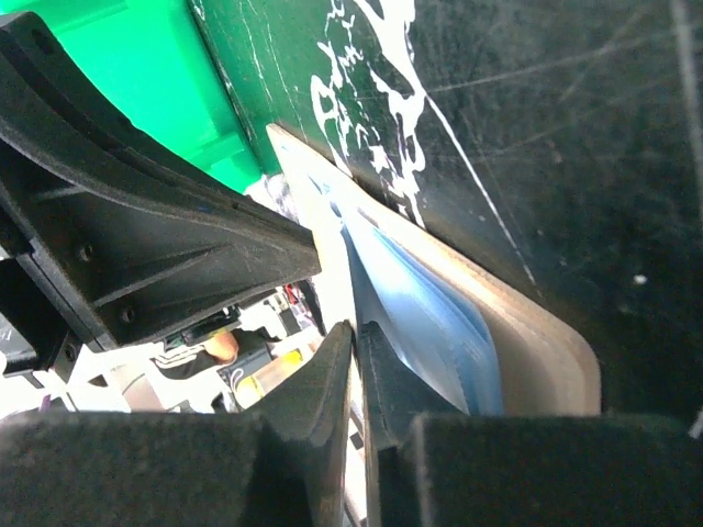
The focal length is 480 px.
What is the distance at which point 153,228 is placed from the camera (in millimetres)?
157

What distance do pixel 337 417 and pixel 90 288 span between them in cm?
11.4

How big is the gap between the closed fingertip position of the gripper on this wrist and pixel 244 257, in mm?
51

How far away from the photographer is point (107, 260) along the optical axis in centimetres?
16.1

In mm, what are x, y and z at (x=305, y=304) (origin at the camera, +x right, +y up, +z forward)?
(-44, -40, 466)

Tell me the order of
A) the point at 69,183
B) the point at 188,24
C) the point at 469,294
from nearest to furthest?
the point at 469,294 < the point at 69,183 < the point at 188,24

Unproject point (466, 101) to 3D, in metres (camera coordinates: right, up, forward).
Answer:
(0.015, 0.021, 0.061)

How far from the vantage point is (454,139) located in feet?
0.22

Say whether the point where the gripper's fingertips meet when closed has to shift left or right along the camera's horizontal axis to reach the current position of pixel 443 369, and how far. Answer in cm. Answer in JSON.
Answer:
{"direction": "right", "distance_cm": 1.9}

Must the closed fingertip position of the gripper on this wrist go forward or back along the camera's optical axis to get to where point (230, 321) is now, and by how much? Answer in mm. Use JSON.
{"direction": "forward", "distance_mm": 339}

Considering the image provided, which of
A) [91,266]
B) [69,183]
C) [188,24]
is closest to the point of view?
[69,183]

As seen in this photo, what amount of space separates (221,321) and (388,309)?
0.38 meters

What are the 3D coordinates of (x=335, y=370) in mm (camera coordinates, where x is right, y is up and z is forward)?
(-3, -23, 100)

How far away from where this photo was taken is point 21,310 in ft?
0.48

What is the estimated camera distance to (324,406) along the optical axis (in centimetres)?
8.0

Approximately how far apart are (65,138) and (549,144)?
132 millimetres

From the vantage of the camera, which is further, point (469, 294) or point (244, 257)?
point (244, 257)

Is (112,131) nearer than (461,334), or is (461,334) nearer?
(461,334)

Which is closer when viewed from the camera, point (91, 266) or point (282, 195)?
point (91, 266)

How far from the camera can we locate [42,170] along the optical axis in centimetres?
13.6

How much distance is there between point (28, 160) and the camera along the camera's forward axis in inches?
5.25

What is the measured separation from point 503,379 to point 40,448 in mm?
72

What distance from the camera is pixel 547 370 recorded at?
0.233 feet

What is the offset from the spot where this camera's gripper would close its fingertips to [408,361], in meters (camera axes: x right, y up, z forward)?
(0.014, -0.006, -0.022)

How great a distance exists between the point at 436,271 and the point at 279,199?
20.5cm

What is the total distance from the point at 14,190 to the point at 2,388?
0.36m

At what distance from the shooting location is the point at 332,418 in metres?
0.07
